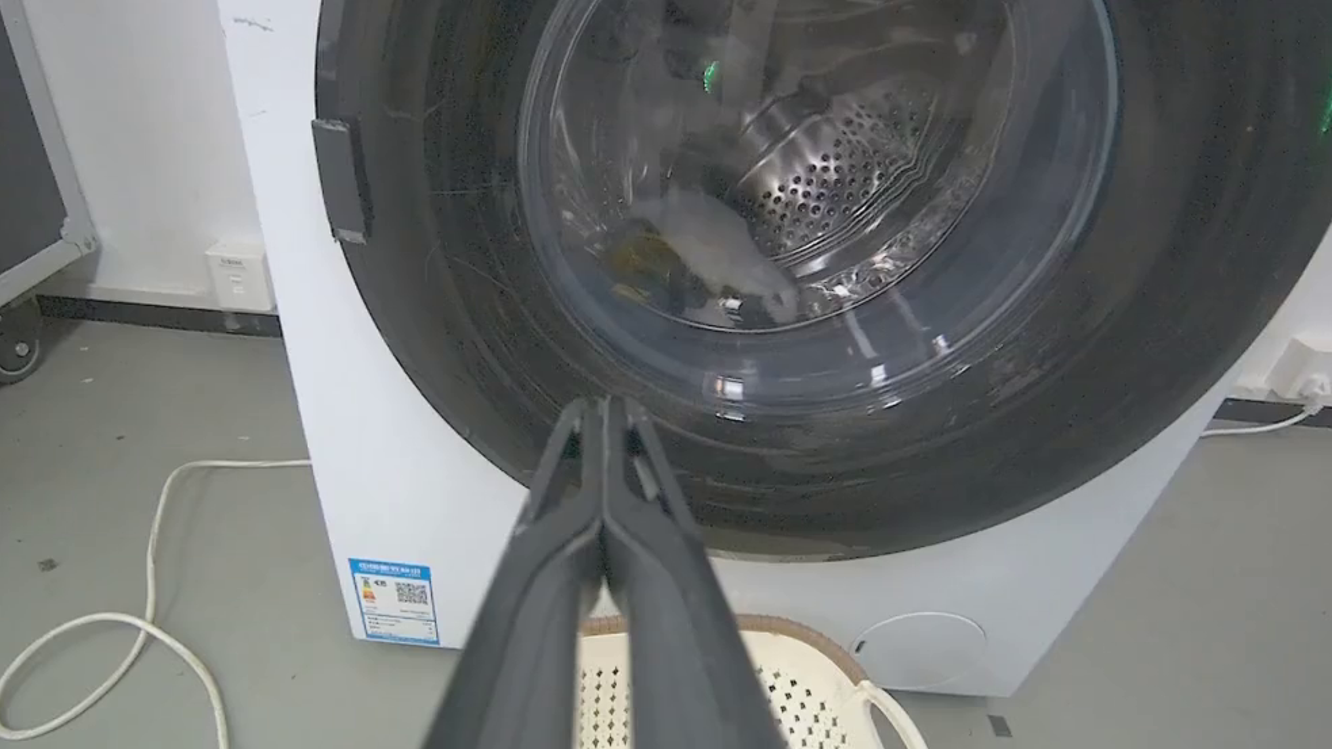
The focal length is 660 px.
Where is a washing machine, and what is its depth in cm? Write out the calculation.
Pixel: (861, 178)
Edges: (278, 300), (1281, 300)
Apparent span = 1281 - 278 = 1003 px
True span ~ 55.1 cm
Depth = focal length * true span / apparent span = 660 * 55.1 / 1003 = 36.3 cm
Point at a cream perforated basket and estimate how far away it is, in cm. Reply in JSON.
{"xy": [824, 695], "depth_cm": 49.9}
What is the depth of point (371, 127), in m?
0.327
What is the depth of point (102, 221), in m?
1.013
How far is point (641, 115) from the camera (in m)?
0.374
